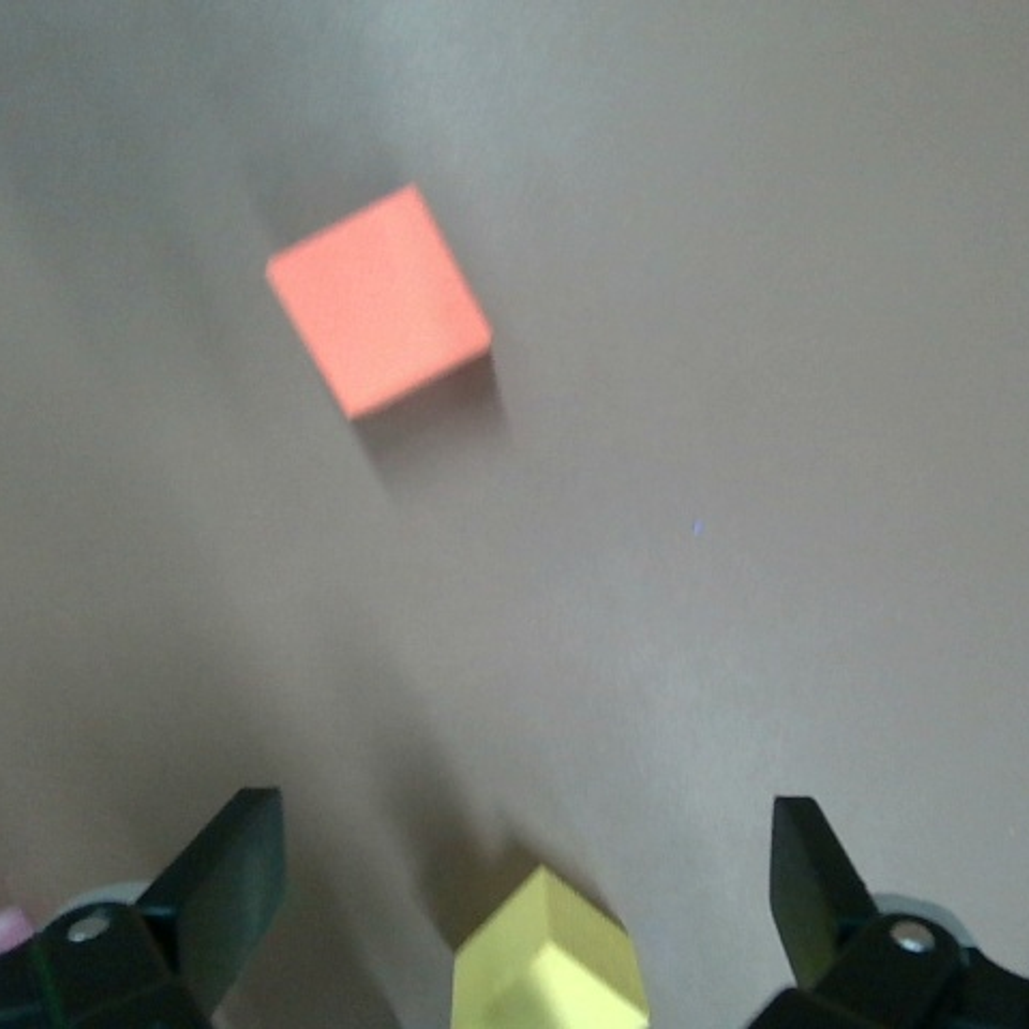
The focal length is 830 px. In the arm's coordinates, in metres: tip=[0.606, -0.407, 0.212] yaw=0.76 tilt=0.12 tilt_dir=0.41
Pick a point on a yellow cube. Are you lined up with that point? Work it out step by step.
Yellow cube: pixel (547, 963)
Spot straight below the gripper: (505, 600)
Error right in the image ≈ 0.011 m
Error up in the image ≈ -0.140 m
Image right, in the arm's axes = (cos(yaw), sin(yaw)) = (cos(0.76), sin(0.76)) = (0.725, 0.689)
Image up, in the arm's axes = (-sin(yaw), cos(yaw)) = (-0.689, 0.725)
Move = error right × image right + error up × image up = 0.011 × (0.725, 0.689) + (-0.140) × (-0.689, 0.725) = (0.104, -0.094) m
Goal = tip + move = (0.606, -0.407) + (0.104, -0.094) = (0.710, -0.501) m
Length of the move = √(0.104² + (-0.094)²) = 0.140 m
Lined up (within 0.02 m)? 0.140 ≥ 0.02, so no
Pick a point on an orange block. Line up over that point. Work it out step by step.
Orange block: pixel (376, 299)
Spot straight below the gripper: (505, 600)
Error right in the image ≈ -0.043 m
Error up in the image ≈ 0.125 m
Image right, in the arm's axes = (cos(yaw), sin(yaw)) = (cos(0.76), sin(0.76)) = (0.725, 0.689)
Image up, in the arm's axes = (-sin(yaw), cos(yaw)) = (-0.689, 0.725)
Move = error right × image right + error up × image up = -0.043 × (0.725, 0.689) + 0.125 × (-0.689, 0.725) = (-0.117, 0.061) m
Goal = tip + move = (0.606, -0.407) + (-0.117, 0.061) = (0.489, -0.346) m
Length of the move = √((-0.117)² + 0.061²) = 0.132 m
Lined up before moving (within 0.02 m)? 0.132 ≥ 0.02, so no
